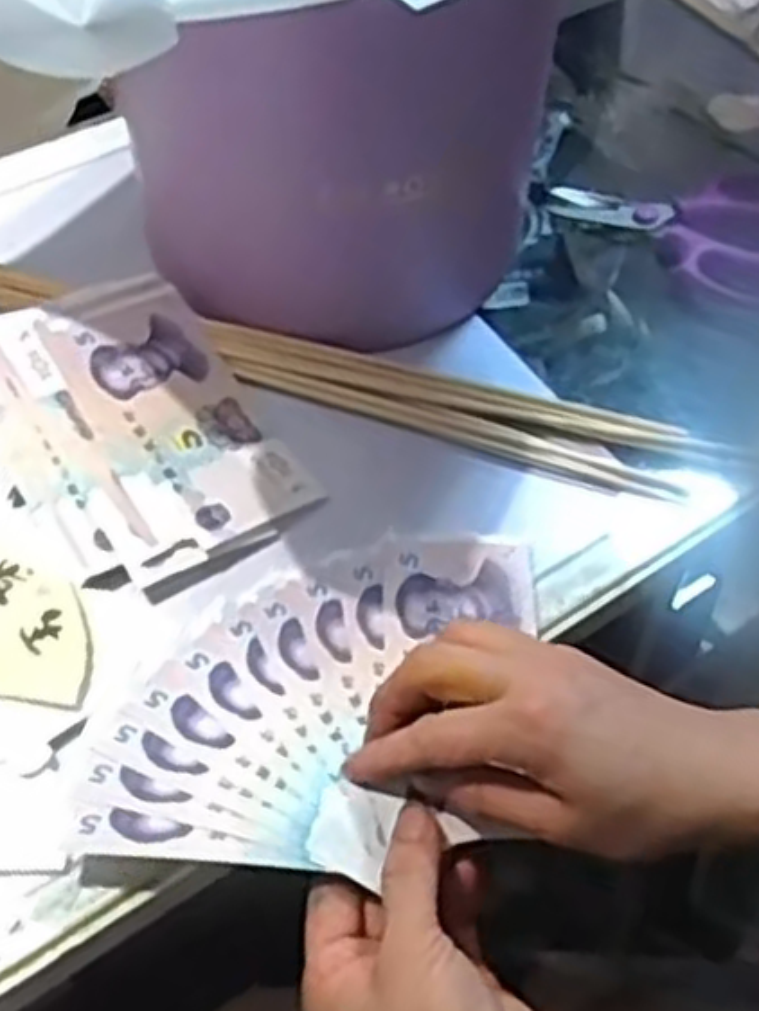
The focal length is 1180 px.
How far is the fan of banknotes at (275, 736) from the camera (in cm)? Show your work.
Opposite edges: (73, 849), (528, 551)
Real size ≈ 21.0 cm
Apparent size = √((528 - 73)² + (849 - 551)²) = 544 px
Distance = focal length × real size / apparent size = 1180 × 21.0 / 544 = 45.6 cm
